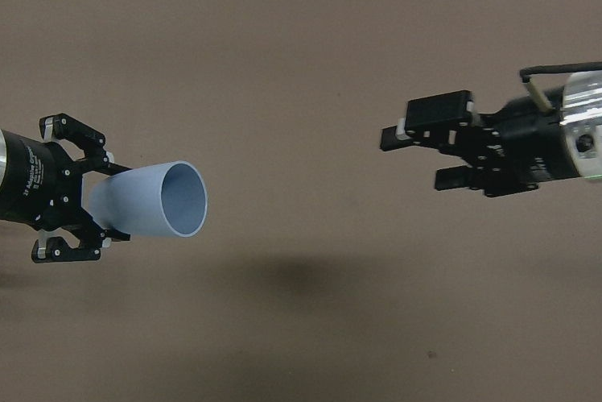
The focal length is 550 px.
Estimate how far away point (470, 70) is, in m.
0.878
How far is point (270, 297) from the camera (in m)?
0.844
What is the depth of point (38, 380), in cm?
82.1
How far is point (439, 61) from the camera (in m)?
0.880
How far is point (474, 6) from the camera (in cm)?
88.3
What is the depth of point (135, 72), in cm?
87.3
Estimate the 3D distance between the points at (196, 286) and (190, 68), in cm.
34.8
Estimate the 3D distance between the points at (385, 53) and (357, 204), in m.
0.248
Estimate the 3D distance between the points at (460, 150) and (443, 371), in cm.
46.6
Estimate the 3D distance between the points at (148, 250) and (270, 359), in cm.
25.2
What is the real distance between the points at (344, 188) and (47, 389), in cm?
53.8
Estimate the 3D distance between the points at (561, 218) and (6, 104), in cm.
89.4
